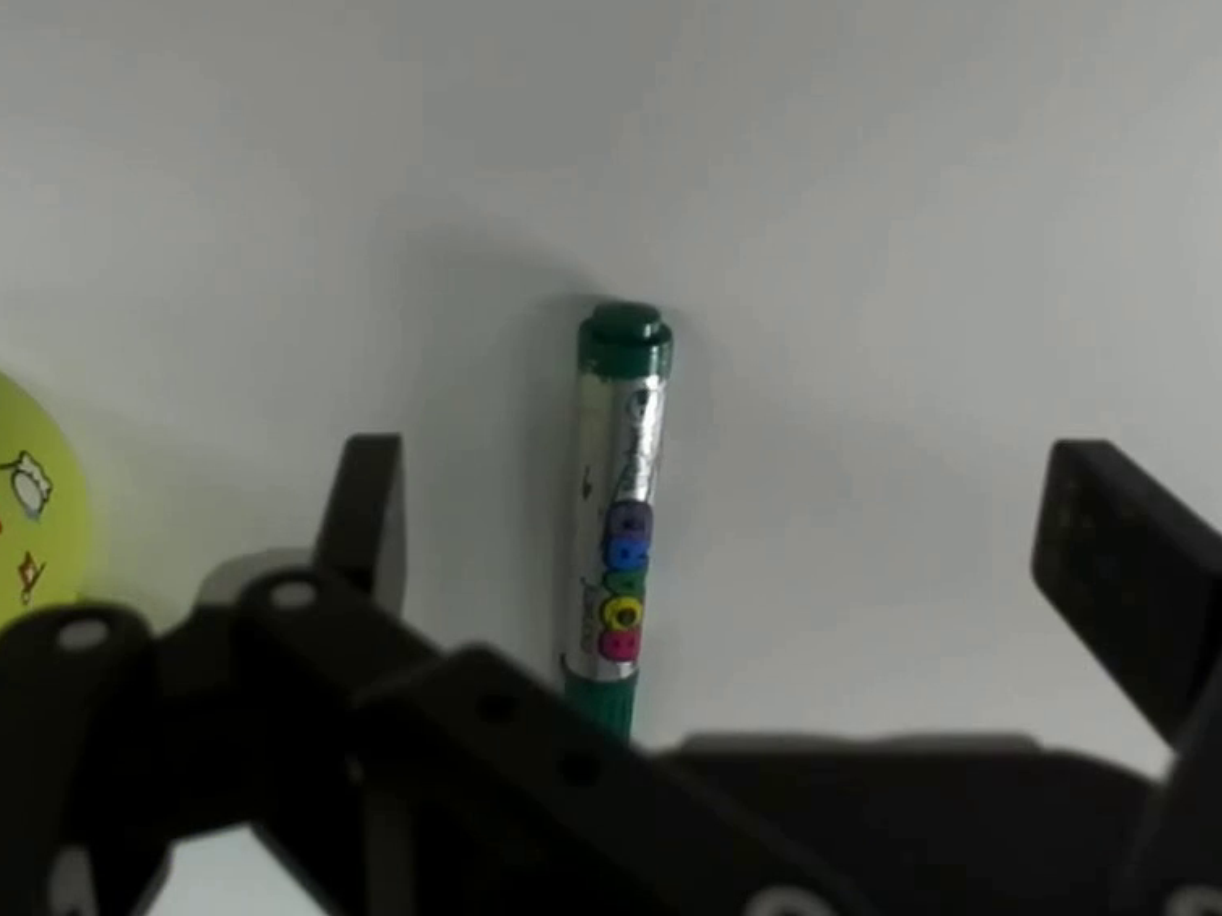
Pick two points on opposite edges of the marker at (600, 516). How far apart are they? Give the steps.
True span ≈ 1.8 cm
Endpoints: (571, 514), (653, 521)
Span in pixels = √((653 - 571)² + (521 - 514)²) = 82 px
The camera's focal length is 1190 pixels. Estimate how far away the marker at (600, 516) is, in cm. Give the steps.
Distance = focal length · true span / span in pixels = 1190 · 1.8 / 82 = 26.1 cm
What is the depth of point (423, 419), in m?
0.27
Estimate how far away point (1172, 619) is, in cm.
12.9
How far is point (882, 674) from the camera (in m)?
0.30
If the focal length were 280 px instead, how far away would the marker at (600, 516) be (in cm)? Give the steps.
Distance = focal length · true span / span in pixels = 280 · 1.8 / 82 = 6.1 cm
